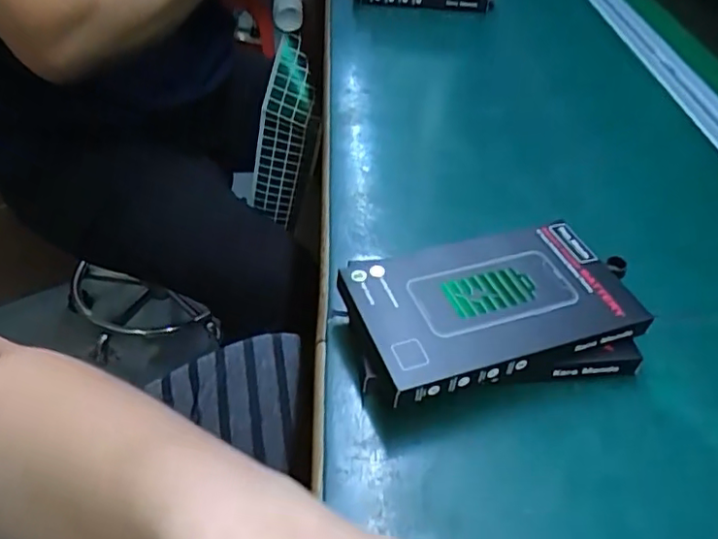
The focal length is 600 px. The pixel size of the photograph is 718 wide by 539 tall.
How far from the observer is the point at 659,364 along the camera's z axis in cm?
30.1

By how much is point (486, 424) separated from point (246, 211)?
21.40 inches

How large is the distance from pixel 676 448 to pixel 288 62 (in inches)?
28.34

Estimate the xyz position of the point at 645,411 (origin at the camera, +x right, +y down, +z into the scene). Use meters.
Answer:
(0.134, 0.066, 0.280)

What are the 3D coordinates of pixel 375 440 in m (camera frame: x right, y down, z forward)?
(0.007, 0.076, 0.264)

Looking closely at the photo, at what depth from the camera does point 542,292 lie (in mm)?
293

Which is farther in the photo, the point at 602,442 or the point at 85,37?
the point at 85,37

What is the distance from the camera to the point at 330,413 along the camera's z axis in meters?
0.273

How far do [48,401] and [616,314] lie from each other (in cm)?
26.3

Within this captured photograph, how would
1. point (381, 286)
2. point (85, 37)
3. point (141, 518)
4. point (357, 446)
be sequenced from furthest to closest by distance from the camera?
1. point (85, 37)
2. point (381, 286)
3. point (357, 446)
4. point (141, 518)

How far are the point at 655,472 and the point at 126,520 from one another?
8.39 inches

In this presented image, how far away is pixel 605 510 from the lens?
248 millimetres

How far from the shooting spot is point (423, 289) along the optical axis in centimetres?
29.2

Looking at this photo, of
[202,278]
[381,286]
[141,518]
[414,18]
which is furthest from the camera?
[202,278]

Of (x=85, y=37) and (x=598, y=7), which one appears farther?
(x=598, y=7)

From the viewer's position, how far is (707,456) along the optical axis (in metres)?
0.266

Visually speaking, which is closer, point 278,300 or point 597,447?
point 597,447

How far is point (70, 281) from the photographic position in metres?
1.179

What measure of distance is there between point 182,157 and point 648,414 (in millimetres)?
641

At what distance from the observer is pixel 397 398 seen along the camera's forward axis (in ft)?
0.824

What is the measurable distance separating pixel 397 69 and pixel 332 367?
0.490 m

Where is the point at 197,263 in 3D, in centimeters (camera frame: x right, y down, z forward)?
(-20.7, -0.8, 76.9)

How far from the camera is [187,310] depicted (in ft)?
3.703
